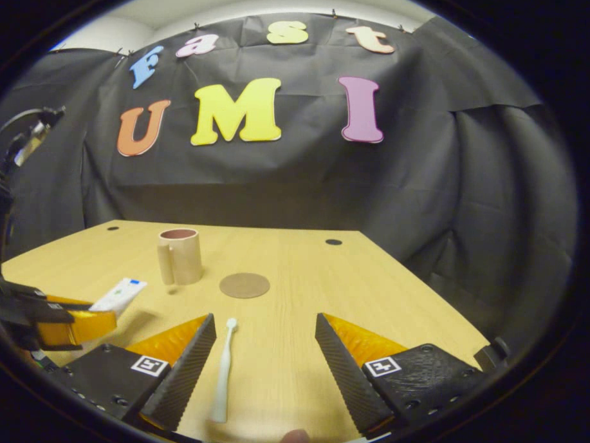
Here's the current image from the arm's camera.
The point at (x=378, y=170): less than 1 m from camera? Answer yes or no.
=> yes
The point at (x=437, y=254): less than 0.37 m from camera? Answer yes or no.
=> no
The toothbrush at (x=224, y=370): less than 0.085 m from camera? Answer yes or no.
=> no
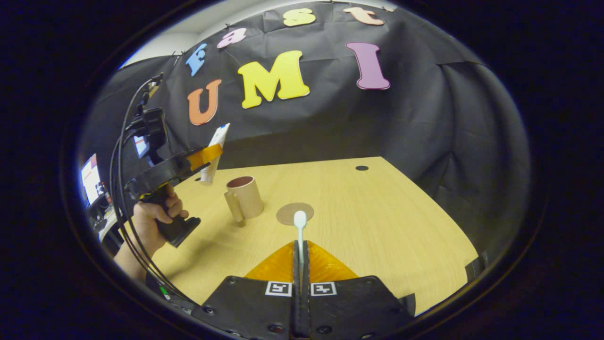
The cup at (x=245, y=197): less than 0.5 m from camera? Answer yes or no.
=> yes
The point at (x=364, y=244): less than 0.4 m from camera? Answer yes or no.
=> yes
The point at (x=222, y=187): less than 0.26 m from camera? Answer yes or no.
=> no
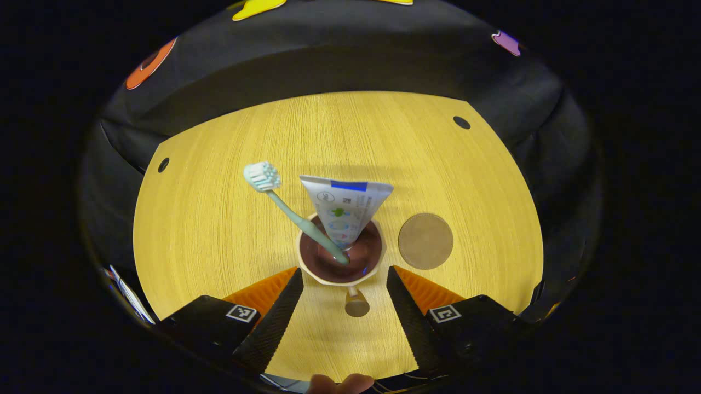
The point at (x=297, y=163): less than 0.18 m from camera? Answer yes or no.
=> no
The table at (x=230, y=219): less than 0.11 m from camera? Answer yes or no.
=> no
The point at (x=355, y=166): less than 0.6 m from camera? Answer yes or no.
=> yes
